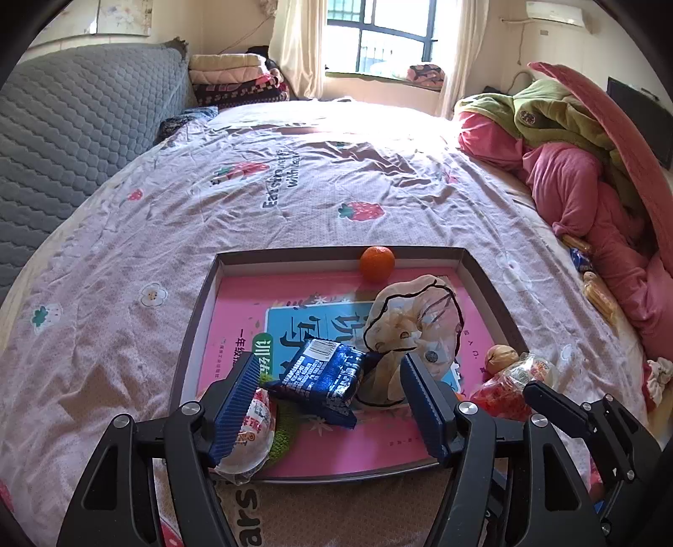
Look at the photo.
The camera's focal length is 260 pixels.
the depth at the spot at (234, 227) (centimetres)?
About 34.7 centimetres
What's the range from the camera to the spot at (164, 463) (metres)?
About 0.139 metres
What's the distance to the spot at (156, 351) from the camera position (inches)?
About 8.2 inches
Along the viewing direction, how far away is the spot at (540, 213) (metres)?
About 0.491 metres
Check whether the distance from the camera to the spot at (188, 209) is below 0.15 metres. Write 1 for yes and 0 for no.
0
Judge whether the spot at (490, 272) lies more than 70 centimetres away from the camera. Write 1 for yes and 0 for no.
0
